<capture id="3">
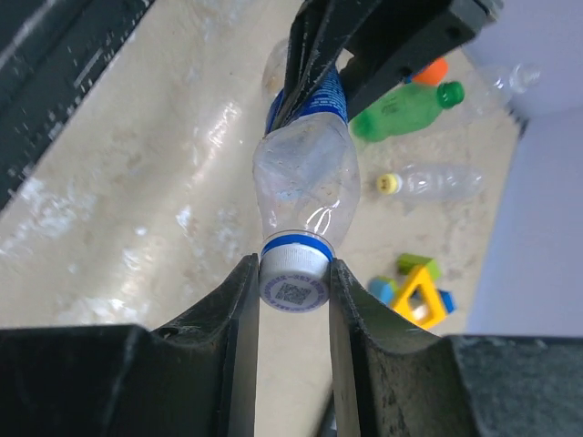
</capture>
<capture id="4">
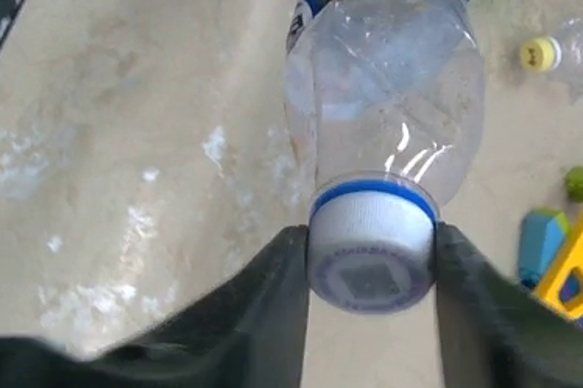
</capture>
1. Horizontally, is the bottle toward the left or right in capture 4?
right
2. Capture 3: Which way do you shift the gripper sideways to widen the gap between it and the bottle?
left
